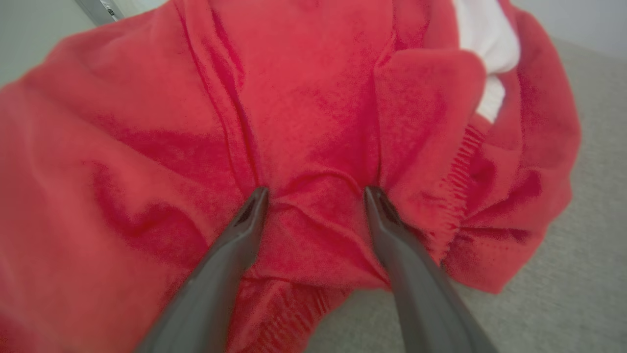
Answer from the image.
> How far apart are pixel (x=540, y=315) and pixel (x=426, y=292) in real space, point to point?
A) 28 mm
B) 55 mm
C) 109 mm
B)
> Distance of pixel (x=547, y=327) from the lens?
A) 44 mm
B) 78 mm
B)
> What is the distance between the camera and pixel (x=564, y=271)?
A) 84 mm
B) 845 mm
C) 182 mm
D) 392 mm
A)
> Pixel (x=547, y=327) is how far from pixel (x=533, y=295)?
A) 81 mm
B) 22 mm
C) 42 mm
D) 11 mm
D)
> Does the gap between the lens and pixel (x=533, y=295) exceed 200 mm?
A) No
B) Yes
A)
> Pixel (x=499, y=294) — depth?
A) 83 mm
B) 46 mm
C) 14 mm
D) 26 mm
A)
